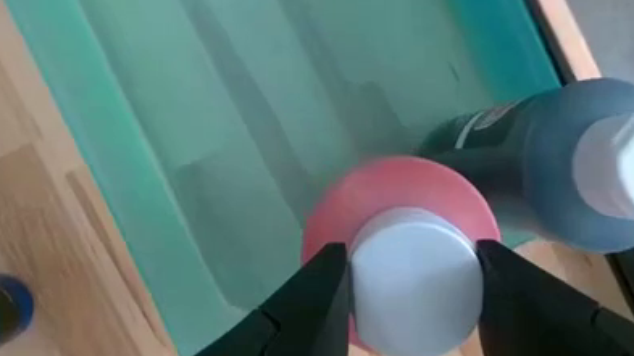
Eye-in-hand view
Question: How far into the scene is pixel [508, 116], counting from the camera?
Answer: Approx. 6.3in

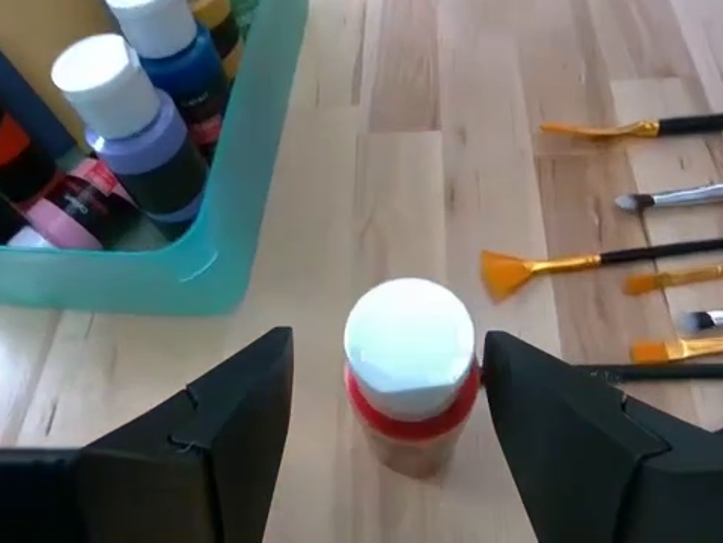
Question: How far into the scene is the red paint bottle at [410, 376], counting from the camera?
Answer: Approx. 3.7in

